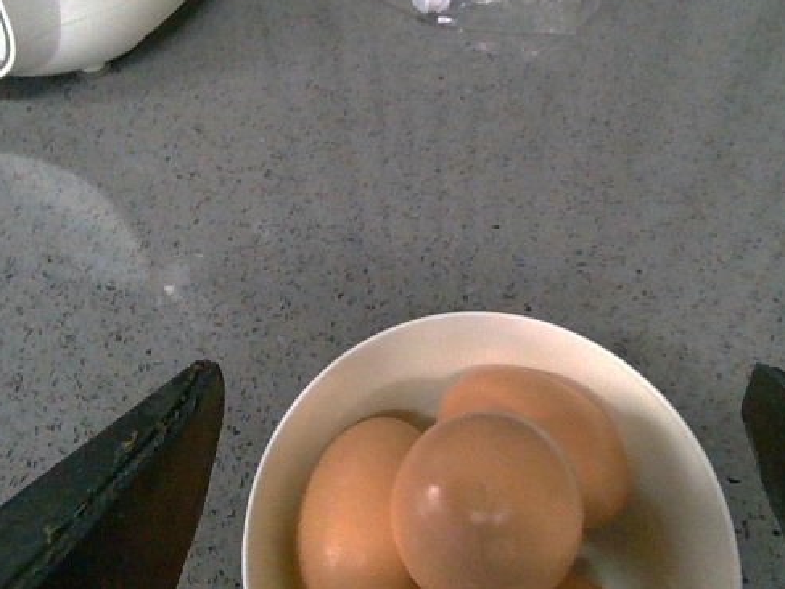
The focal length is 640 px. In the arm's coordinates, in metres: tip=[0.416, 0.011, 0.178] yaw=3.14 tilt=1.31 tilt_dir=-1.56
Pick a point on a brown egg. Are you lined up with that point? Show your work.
Brown egg: pixel (530, 393)
Spot straight below the gripper: (469, 486)
Error right in the image ≈ 0.019 m
Error up in the image ≈ 0.041 m
Image right, in the arm's axes = (cos(yaw), sin(yaw)) = (cos(3.14), sin(3.14)) = (-1.000, 0.002)
Image up, in the arm's axes = (-sin(yaw), cos(yaw)) = (-0.002, -1.000)
Move = error right * image right + error up * image up = 0.019 * (-1.000, 0.002) + 0.041 * (-0.002, -1.000) = (-0.019, -0.041) m
New position = tip + move = (0.416, 0.011) + (-0.019, -0.041) = (0.397, -0.030) m
Distance to move = sqrt((-0.019)^2 + (-0.041)^2) = 0.045 m
Lined up (within 0.02 m)? 0.045 >= 0.02, so no
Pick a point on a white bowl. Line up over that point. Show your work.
White bowl: pixel (666, 557)
Spot straight below the gripper: (469, 486)
Error right in the image ≈ 0.053 m
Error up in the image ≈ 0.004 m
Image right, in the arm's axes = (cos(yaw), sin(yaw)) = (cos(3.14), sin(3.14)) = (-1.000, 0.002)
Image up, in the arm's axes = (-sin(yaw), cos(yaw)) = (-0.002, -1.000)
Move = error right * image right + error up * image up = 0.053 * (-1.000, 0.002) + 0.004 * (-0.002, -1.000) = (-0.053, -0.004) m
New position = tip + move = (0.416, 0.011) + (-0.053, -0.004) = (0.363, 0.007) m
Distance to move = sqrt((-0.053)^2 + (-0.004)^2) = 0.053 m
Lined up already (within 0.02 m)? 0.053 >= 0.02, so no
